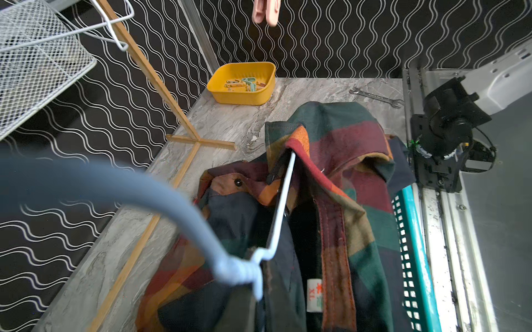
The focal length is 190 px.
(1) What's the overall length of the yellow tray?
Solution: 255 millimeters
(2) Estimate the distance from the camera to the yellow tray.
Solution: 641 millimeters
